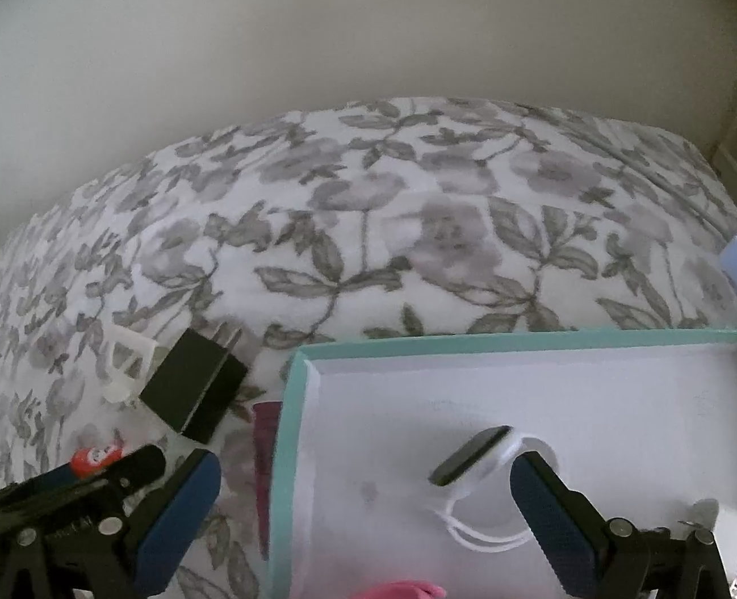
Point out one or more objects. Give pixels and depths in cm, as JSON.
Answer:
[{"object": "tray", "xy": [526, 339], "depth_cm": 14.4}, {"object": "clip", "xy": [126, 367], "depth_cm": 17.9}, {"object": "white wristband", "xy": [483, 464], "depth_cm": 11.1}, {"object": "red bottle", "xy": [94, 457], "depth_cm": 14.7}, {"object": "charger block", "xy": [194, 384], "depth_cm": 15.9}]

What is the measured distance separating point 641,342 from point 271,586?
0.677 ft

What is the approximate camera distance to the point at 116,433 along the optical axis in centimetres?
17.8

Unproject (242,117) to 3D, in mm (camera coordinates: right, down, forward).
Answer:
(-154, -234, 378)

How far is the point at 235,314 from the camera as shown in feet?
0.679

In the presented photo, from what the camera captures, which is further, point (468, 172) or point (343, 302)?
point (468, 172)

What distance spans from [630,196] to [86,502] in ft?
1.259

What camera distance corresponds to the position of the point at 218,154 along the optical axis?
0.326 m

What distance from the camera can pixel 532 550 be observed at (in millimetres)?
114

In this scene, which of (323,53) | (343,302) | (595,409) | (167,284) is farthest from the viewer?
(323,53)

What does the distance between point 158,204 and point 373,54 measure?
0.904ft

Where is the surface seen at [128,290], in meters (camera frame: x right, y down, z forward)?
(-0.200, -0.014, 0.243)

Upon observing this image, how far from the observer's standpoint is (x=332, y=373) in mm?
174

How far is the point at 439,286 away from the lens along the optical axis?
0.194 meters

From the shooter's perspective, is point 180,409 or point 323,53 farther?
point 323,53

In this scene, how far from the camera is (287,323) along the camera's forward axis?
0.197 meters

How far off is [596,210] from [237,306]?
25.8cm

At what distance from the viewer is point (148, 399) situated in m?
0.156
